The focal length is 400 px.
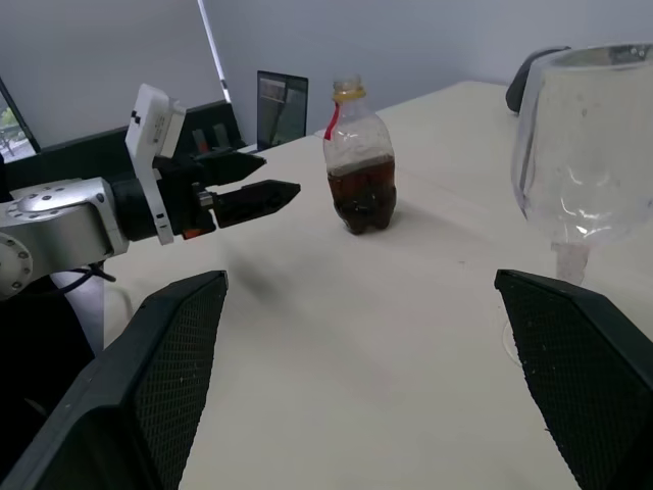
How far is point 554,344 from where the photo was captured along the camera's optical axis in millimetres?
79

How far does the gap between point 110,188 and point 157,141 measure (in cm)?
5.6

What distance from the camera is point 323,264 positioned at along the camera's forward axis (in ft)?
1.29

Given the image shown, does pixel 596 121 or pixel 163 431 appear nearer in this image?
pixel 163 431

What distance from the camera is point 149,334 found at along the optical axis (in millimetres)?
66

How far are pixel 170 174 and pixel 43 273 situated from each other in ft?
0.39

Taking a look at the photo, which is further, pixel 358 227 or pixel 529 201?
pixel 358 227

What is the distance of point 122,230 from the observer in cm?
31.5

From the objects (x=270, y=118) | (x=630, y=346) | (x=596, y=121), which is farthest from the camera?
(x=270, y=118)

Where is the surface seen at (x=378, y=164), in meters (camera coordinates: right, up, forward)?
(0.050, 0.081, 0.389)

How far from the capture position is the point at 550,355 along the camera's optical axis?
0.08 meters

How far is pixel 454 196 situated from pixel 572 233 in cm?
27.9

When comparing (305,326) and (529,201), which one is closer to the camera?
(529,201)

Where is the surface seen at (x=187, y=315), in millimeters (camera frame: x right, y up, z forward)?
(-26, -13, 76)

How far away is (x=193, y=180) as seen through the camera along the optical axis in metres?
0.32

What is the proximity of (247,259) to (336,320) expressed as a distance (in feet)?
0.47

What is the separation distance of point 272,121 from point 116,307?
68.3cm

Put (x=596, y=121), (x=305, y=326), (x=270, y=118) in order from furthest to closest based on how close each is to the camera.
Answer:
(x=270, y=118), (x=305, y=326), (x=596, y=121)

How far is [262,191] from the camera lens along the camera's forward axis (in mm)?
334

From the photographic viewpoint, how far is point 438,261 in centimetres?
36.4

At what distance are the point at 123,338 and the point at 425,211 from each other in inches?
16.16

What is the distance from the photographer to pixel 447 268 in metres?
0.35

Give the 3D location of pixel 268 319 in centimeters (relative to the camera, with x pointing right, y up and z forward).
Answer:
(-4.8, -5.9, 33.4)
